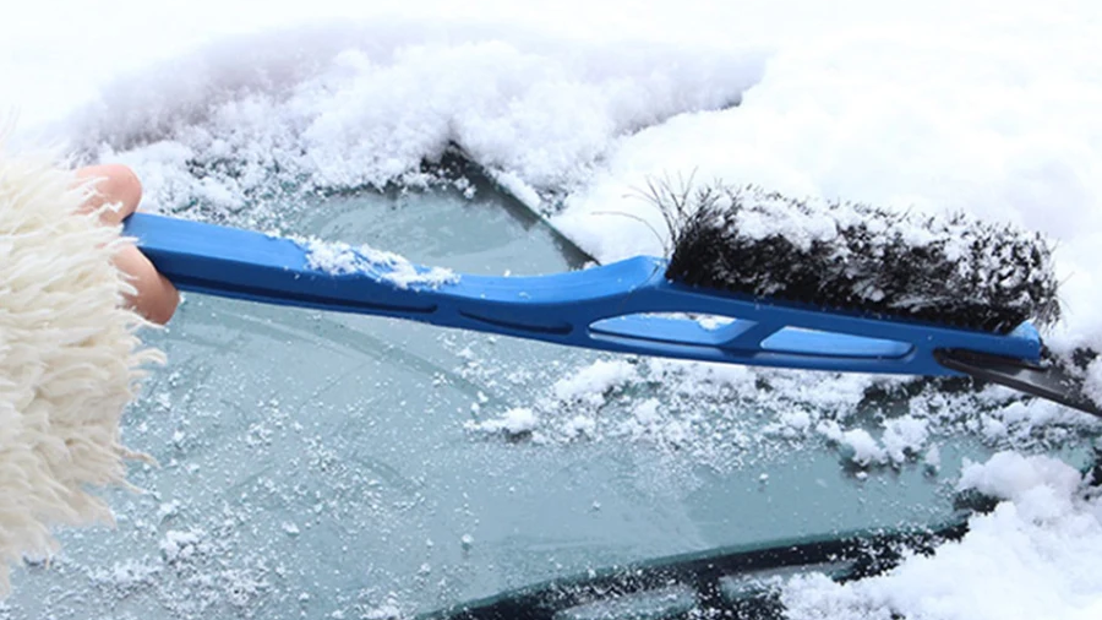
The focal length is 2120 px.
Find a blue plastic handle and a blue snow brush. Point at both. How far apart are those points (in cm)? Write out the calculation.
Blue plastic handle: at (560, 306), depth ≈ 100.8 cm
Blue snow brush: at (707, 292), depth ≈ 99.5 cm
Offset across the image ≈ 7.0 cm
Depth offset = 100.8 - 99.5 = 1.3 cm
Straight-line distance = sqrt(offset across the image^2 + depth offset^2) = sqrt(7.0^2 + 1.3^2) = 7.1 cm
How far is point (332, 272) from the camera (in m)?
0.984
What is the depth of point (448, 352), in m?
1.135
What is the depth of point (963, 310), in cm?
102.7
